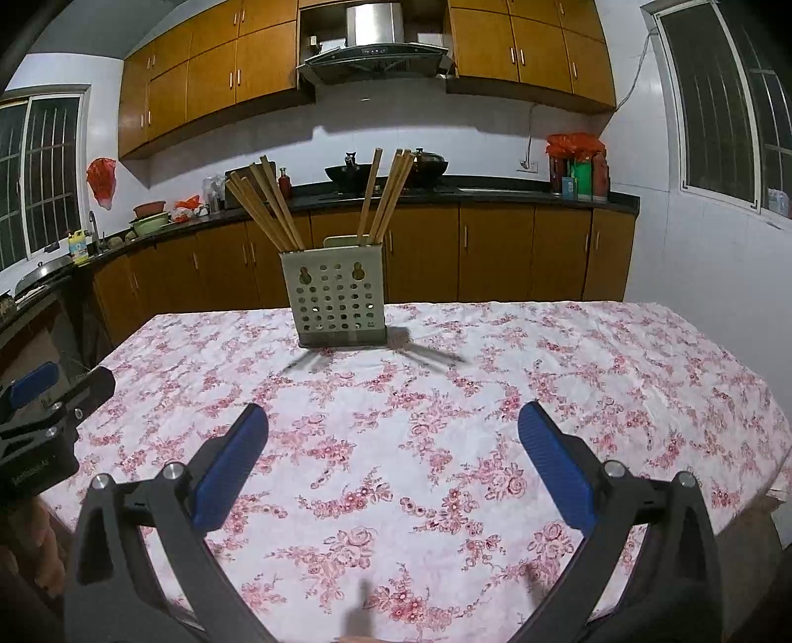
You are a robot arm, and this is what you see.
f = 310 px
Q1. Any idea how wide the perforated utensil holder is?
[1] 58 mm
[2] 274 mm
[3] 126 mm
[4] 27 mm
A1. 3

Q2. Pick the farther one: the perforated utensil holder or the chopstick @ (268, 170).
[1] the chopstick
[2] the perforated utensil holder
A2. 2

